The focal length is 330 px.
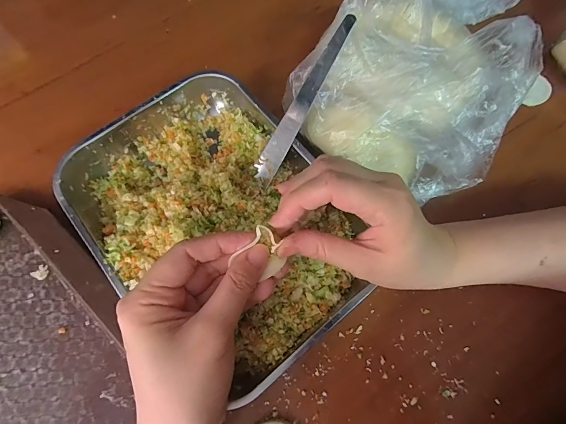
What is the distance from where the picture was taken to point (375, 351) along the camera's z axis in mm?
273

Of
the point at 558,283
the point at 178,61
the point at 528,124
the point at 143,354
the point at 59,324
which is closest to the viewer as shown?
the point at 143,354

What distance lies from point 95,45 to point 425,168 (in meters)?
0.395

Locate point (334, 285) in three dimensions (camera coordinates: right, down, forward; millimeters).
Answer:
(43, 60, 272)

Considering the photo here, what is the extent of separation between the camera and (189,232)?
0.254m

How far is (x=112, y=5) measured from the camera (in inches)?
16.44

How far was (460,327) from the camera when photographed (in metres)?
0.276

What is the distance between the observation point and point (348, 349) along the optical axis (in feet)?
0.899

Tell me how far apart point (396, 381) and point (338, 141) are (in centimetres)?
20.5

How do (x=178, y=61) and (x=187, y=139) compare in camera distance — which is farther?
(x=178, y=61)

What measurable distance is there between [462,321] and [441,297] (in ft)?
0.082

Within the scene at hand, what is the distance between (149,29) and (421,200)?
374 millimetres

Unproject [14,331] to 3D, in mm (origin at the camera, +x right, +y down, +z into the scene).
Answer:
(-223, 100, 294)

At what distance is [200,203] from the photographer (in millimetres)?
275

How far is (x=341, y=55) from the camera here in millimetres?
287

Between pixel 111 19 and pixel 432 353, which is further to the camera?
pixel 111 19

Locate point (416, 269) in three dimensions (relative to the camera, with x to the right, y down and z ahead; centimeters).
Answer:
(9.1, 3.9, 22.2)

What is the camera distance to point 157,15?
1.370 ft

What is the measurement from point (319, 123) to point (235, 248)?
15.1cm

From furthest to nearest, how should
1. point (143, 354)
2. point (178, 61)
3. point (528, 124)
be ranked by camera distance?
point (178, 61) → point (528, 124) → point (143, 354)

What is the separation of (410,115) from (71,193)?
29.8cm

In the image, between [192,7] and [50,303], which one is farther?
[192,7]

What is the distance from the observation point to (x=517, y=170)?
32.3 cm
